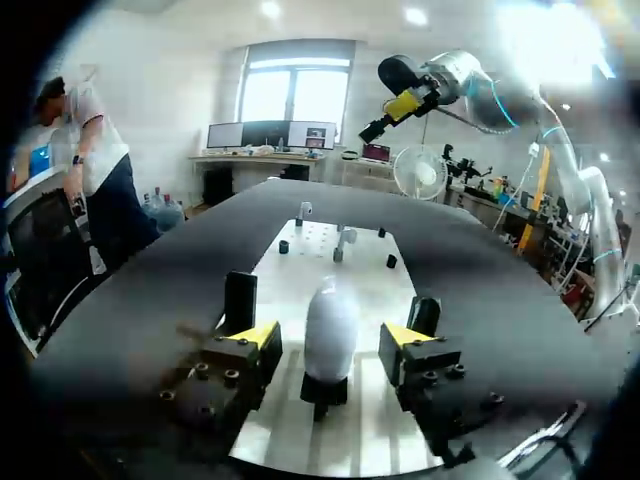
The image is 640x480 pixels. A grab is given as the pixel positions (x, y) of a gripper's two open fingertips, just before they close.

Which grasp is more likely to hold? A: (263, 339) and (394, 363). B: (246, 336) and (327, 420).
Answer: A

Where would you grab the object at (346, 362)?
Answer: [[282, 344], [375, 356]]

